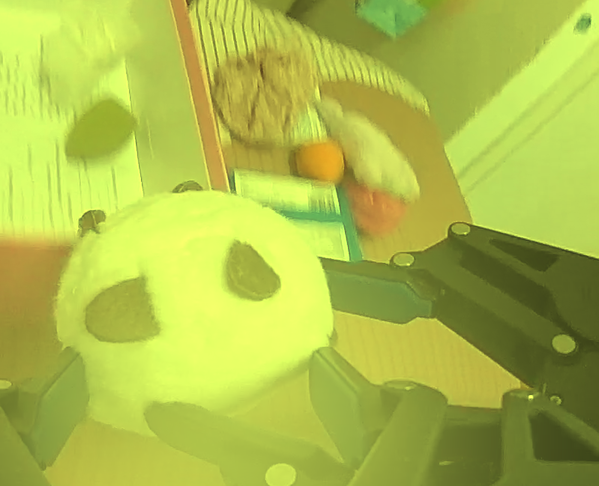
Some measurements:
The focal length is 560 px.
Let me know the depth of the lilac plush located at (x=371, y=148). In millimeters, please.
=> approximately 457 mm
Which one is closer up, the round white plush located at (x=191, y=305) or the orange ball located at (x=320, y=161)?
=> the round white plush
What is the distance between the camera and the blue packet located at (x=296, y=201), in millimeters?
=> approximately 428 mm
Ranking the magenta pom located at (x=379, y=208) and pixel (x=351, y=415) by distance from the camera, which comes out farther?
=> the magenta pom located at (x=379, y=208)
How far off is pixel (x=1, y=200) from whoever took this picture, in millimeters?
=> approximately 312 mm
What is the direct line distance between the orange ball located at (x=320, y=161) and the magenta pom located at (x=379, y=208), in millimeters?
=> approximately 61 mm
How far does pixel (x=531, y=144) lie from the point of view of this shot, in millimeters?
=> approximately 996 mm
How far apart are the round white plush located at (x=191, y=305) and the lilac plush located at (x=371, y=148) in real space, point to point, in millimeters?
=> approximately 341 mm
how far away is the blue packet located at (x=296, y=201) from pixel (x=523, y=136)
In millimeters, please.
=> approximately 705 mm
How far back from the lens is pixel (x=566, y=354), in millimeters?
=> approximately 150 mm
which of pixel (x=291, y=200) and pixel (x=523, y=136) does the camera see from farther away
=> pixel (x=523, y=136)
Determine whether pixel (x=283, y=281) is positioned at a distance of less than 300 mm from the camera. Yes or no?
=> yes
